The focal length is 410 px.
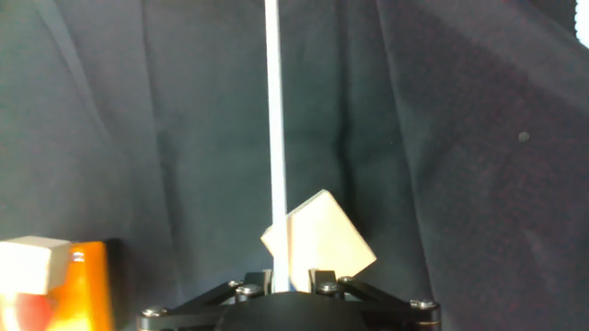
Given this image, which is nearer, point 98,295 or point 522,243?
point 98,295

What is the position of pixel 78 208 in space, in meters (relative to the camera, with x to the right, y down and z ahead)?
(-0.185, 0.039, 0.353)

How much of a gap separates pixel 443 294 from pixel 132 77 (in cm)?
32.3

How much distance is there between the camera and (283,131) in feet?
1.178

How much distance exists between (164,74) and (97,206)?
126 mm

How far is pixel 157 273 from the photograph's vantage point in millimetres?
351

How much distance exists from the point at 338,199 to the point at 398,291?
0.303 feet

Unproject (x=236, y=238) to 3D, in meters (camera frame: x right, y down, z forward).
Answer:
(-0.052, 0.065, 0.354)

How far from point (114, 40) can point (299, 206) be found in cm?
21.4

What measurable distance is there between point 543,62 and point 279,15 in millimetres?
234

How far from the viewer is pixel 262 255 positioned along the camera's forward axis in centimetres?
35.3

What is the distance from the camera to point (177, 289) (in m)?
0.350

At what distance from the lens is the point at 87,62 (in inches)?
14.12

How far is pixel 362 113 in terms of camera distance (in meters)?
0.360

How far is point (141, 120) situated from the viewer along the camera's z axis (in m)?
0.357

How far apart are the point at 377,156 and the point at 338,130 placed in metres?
0.041

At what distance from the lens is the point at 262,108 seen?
0.360 metres

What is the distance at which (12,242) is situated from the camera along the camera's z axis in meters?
0.266

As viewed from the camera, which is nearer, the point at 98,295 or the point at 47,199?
the point at 98,295

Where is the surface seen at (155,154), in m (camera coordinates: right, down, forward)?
(-0.122, -0.006, 0.356)
